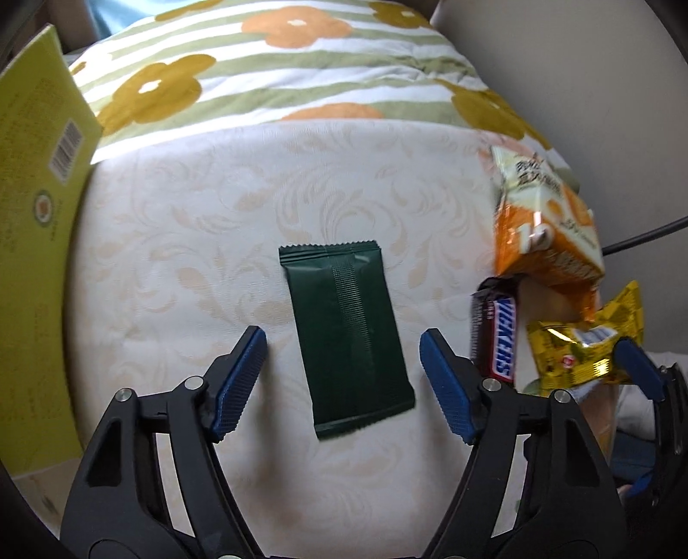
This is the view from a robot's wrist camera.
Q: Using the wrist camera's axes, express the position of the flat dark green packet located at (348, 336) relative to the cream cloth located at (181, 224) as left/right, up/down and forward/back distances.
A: right 10.0 cm, down 6.2 cm and forward 0.1 cm
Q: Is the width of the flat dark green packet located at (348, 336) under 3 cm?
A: no
